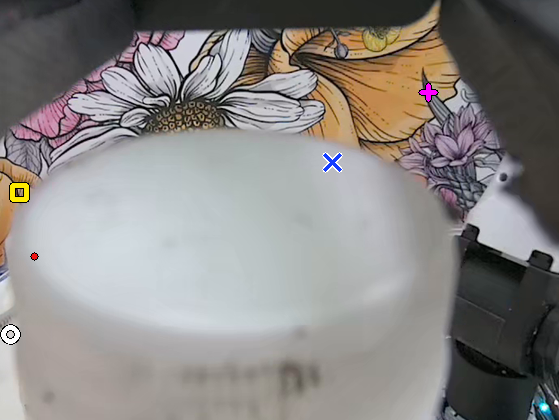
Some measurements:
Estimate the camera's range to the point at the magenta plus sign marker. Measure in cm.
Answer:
66.0 cm
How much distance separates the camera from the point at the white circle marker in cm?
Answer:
53.4 cm
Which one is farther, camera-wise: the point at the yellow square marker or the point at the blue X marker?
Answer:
the point at the yellow square marker
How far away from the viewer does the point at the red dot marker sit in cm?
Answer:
6.4 cm
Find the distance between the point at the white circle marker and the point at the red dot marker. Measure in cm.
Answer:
54.3 cm
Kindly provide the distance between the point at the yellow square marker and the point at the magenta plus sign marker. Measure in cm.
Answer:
51.0 cm
